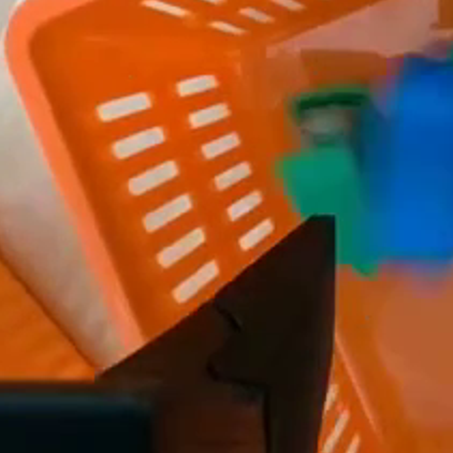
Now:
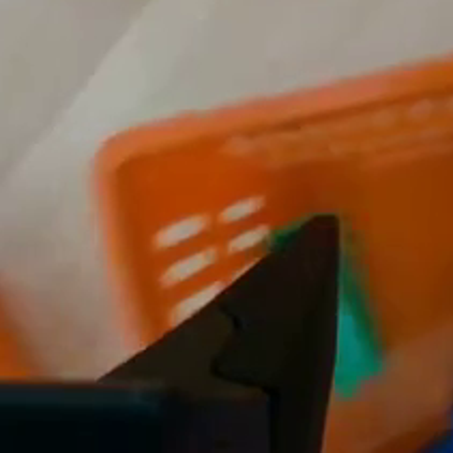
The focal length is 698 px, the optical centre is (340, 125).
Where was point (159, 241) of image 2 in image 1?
[102, 115]
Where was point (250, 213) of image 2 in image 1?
[209, 86]
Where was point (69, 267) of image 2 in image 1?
[48, 176]
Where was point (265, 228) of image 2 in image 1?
[230, 101]
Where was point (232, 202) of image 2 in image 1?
[186, 75]
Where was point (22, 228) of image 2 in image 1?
out of view
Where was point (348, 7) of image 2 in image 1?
out of view
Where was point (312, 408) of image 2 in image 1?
on the gripper
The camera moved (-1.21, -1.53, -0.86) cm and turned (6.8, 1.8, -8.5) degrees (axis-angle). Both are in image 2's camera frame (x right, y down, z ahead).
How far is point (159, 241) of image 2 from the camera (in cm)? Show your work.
Match in image 1: (102, 115)
Lens distortion: small
With the camera's turn undone = (102, 115) rotated by (-6.8, -1.8, 8.5) degrees = (75, 161)
Shift in x = 75 − 159 = -84 px
Pixels from centre = 75 − 340 = -265 px
Depth = (focal length × move right − pixels from centre × move ahead) ÷ shift = (698 × (-1.21) − (-265) × (-0.86)) ÷ (-84) = (-844.58 − 227.9) ÷ (-84) = -1072.48 ÷ (-84) = 12.8 cm
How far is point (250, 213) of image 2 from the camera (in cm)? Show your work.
Match in image 1: (209, 86)
Lens distortion: small
With the camera's turn undone = (209, 86) rotated by (-6.8, -1.8, 8.5) degrees = (187, 148)
Shift in y = 148 − 213 = -65 px
Pixels from centre = 148 − 125 = 23 px
Depth = (focal length × move down − pixels from centre × move ahead) ÷ shift = (698 × (-1.53) − 23 × (-0.86)) ÷ (-65) = (-1067.94 − (-19.78)) ÷ (-65) = -1048.16 ÷ (-65) = 16.1 cm
